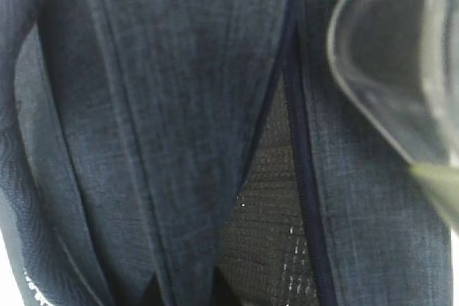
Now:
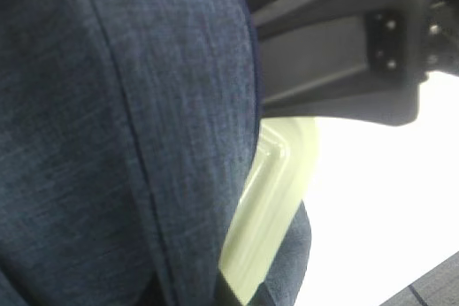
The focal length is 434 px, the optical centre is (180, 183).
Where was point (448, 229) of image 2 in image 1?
out of view
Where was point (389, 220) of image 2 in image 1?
out of view
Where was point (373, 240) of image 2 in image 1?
out of view
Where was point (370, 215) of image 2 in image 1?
out of view
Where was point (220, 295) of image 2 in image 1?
on the gripper
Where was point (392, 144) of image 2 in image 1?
out of view
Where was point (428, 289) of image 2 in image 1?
out of view
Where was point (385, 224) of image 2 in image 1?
out of view
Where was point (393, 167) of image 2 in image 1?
out of view
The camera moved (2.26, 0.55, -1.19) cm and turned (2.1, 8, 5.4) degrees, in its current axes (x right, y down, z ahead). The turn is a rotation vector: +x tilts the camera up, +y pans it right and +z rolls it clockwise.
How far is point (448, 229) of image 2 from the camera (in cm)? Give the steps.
Match in image 1: out of view, so can't triangulate
Depth ≈ 37.0 cm
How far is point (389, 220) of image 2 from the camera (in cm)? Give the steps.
Match in image 1: out of view, so can't triangulate
Depth ≈ 35.2 cm
